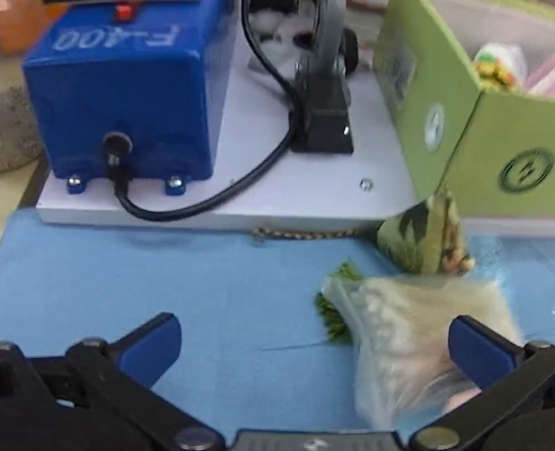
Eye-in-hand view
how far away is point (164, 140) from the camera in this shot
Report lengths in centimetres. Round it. approximately 20 centimetres
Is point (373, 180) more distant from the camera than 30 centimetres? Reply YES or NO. NO
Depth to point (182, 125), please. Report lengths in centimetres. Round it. approximately 19 centimetres
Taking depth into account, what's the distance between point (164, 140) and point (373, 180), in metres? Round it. approximately 0.12 metres
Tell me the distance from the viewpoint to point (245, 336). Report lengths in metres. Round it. approximately 0.19 metres
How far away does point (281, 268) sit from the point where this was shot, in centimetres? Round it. approximately 21 centimetres
